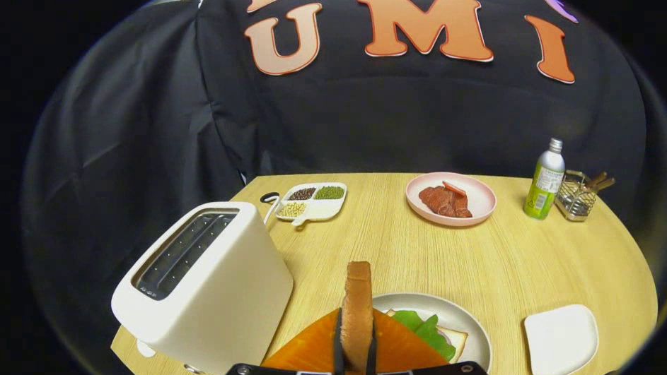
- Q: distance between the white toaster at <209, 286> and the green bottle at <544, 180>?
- about 55.5 centimetres
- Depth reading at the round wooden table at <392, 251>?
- about 37.0 centimetres
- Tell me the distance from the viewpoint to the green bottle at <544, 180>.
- about 31.5 centimetres
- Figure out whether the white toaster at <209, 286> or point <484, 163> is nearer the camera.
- the white toaster at <209, 286>
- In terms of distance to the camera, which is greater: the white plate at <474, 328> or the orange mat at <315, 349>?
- the white plate
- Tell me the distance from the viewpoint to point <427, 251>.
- about 35.2 centimetres
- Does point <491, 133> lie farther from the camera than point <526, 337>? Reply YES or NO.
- YES
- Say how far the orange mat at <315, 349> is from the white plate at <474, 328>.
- about 21.8 centimetres
